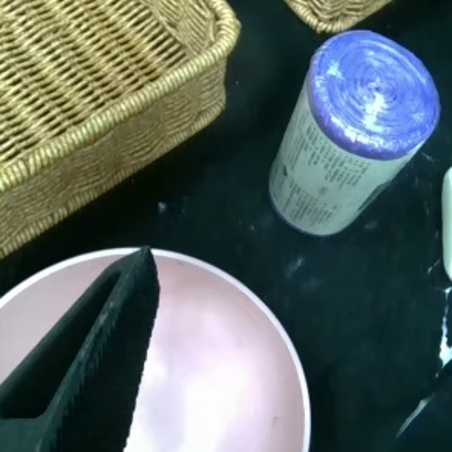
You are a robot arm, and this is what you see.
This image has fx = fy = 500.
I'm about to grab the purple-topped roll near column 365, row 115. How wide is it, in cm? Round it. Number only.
6

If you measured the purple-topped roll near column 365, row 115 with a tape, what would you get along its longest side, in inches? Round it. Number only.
5

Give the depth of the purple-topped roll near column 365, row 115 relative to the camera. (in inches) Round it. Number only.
9

